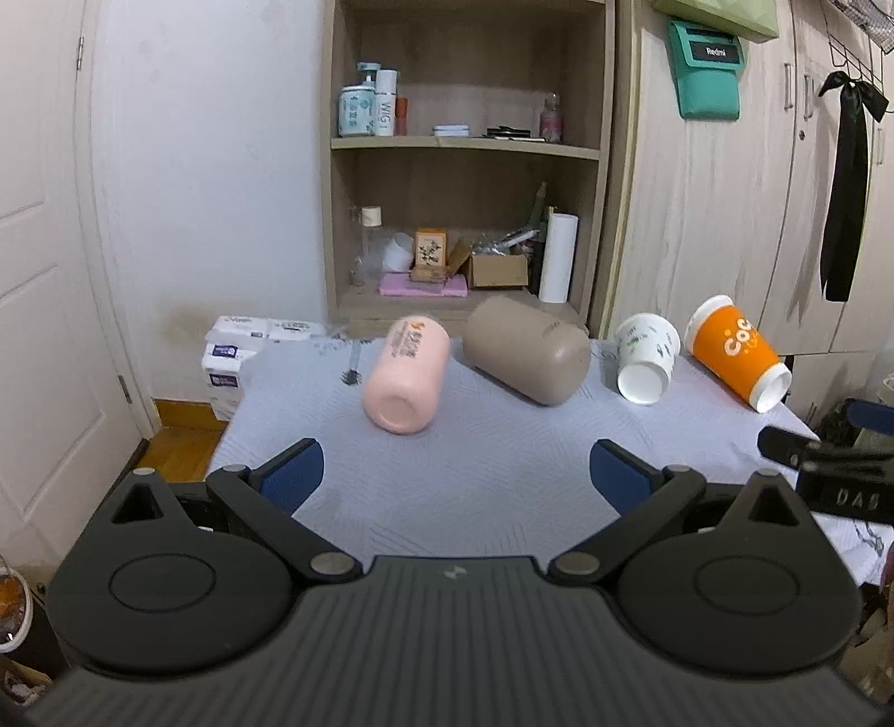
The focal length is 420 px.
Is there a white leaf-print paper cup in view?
Yes.
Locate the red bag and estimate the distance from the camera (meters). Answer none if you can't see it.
none
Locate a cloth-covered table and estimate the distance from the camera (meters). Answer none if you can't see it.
<492, 481>, 0.287 meters
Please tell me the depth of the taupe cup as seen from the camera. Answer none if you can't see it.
0.351 meters.
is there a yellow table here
No.
